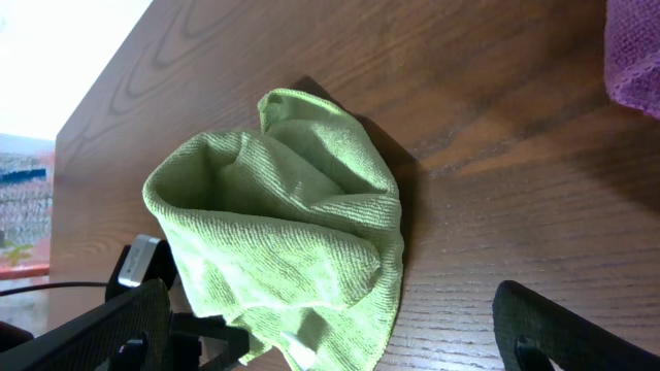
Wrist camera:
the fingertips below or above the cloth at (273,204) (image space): below
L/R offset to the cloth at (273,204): left 0.03 meters
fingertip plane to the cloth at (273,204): 0.09 meters
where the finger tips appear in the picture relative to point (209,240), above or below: below
